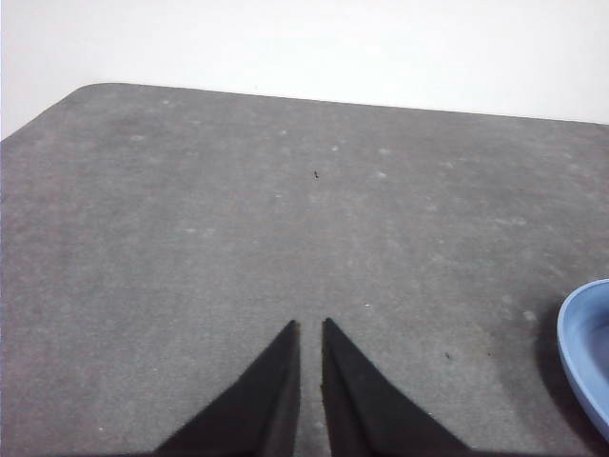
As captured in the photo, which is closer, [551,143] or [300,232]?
[300,232]

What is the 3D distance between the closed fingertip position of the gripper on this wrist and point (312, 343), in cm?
15.8

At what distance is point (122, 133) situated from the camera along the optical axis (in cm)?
52.2

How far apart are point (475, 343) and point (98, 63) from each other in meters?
0.661

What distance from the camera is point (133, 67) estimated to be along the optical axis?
67.0cm

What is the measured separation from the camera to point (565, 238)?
418 millimetres

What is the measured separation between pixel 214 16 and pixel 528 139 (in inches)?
19.78

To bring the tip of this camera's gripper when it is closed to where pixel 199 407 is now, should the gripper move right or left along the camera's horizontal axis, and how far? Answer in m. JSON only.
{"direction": "left", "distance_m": 0.061}

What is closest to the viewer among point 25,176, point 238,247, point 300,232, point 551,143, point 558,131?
point 238,247

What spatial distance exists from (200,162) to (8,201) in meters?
0.181

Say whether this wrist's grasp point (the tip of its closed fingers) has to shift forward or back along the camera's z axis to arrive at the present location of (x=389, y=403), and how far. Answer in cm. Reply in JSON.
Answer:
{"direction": "back", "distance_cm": 4.5}

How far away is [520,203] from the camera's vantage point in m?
0.473

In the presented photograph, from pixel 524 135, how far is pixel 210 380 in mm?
615

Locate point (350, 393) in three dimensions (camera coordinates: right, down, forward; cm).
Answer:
(0.7, 3.1, 8.2)

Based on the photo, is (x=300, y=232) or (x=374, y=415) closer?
(x=374, y=415)

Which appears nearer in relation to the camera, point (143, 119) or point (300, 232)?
point (300, 232)

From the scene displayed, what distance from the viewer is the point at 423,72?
702 mm

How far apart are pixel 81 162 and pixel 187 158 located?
0.106 meters

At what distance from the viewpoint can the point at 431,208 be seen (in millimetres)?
443

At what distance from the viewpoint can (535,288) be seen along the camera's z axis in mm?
347

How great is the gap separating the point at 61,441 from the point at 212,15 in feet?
1.963

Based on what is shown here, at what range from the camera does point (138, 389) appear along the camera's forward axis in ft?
0.774

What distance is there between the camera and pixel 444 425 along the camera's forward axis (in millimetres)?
237

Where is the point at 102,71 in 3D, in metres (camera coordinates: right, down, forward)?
(-0.323, -0.243, 0.670)

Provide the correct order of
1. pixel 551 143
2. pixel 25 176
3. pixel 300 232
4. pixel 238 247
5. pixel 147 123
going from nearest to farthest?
pixel 238 247 → pixel 300 232 → pixel 25 176 → pixel 147 123 → pixel 551 143

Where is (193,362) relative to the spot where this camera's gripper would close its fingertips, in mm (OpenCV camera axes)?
(-70, 49, 132)

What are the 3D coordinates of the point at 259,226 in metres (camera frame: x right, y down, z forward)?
(-0.047, -0.003, 0.383)
